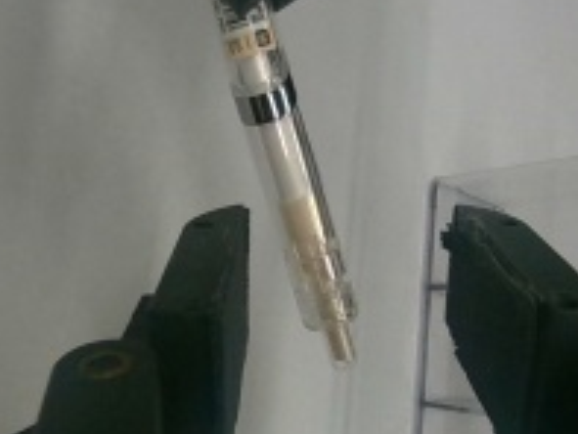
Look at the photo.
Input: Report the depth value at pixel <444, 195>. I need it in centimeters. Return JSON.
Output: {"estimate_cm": 24.4}
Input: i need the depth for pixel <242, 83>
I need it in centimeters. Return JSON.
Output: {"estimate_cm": 11.3}
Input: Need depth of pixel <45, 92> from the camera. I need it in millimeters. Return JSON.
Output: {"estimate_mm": 144}
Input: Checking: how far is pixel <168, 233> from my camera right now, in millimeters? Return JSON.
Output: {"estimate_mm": 163}
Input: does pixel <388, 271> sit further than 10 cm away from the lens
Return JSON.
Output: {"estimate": true}
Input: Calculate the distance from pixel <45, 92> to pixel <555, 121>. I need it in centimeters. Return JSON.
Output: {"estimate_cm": 26.7}
